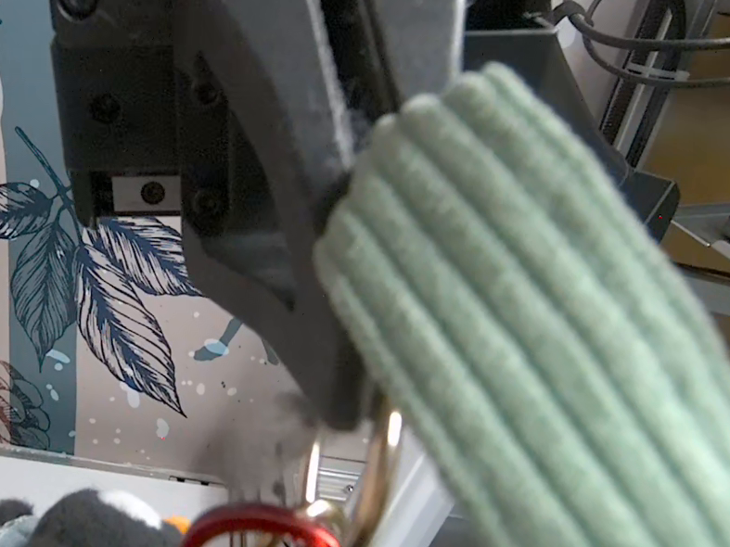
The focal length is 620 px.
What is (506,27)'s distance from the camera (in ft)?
0.479

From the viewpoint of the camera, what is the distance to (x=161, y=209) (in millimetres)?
149

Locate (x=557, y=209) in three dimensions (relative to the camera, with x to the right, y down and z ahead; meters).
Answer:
(0.014, -0.005, 0.059)

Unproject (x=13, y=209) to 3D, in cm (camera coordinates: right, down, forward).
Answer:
(-38.0, -6.9, 60.9)

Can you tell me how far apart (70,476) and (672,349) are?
2.410 feet

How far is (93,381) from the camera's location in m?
0.714

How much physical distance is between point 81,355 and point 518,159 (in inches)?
28.96

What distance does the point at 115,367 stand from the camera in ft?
2.339

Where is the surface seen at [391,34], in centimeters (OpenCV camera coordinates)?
(0.2, -3.2, 9.5)

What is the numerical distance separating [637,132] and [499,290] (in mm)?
659

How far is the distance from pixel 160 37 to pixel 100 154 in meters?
0.030

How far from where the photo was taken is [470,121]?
0.061 metres

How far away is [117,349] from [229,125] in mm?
652

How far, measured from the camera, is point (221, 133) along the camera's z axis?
0.405 feet

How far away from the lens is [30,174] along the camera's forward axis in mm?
598

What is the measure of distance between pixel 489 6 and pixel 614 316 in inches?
4.02

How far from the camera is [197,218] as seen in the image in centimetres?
12.8

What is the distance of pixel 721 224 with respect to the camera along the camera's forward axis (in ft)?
1.961
